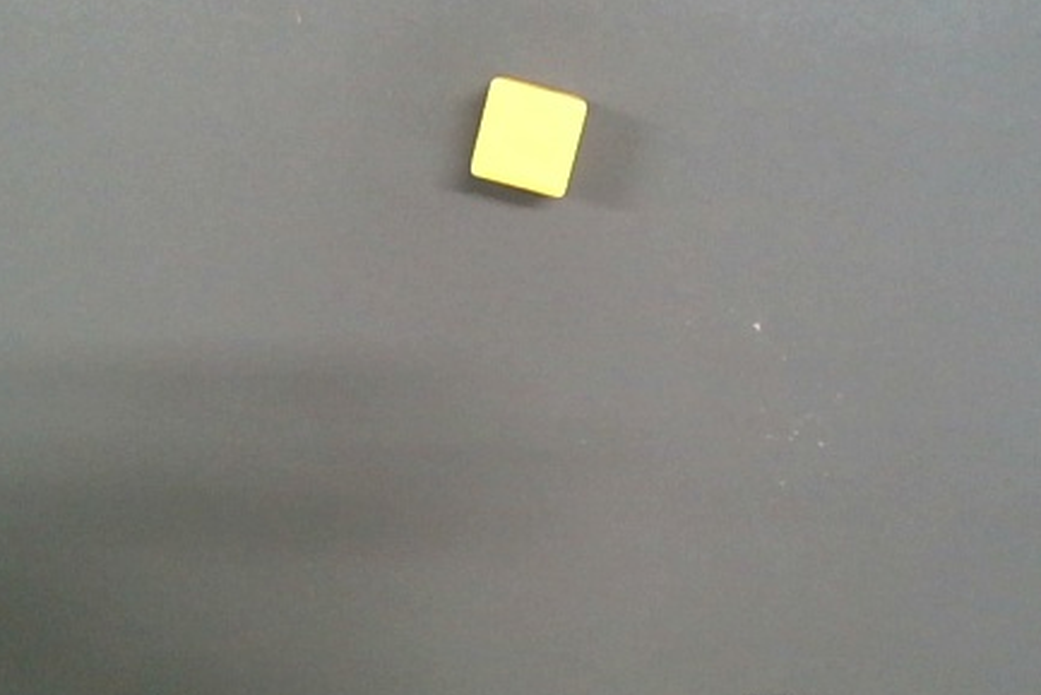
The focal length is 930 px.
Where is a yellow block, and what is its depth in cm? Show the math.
Pixel: (534, 123)
Edge pixels: (516, 186), (540, 88)
Size in the image = sqrt((540 - 516)^2 + (186 - 88)^2) = 101 px
Real size: about 4.9 cm
Depth = focal length * real size / size in the image = 930 * 4.9 / 101 = 45.1 cm
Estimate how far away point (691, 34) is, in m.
0.497
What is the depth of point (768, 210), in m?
0.523
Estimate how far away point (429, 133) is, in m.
0.520
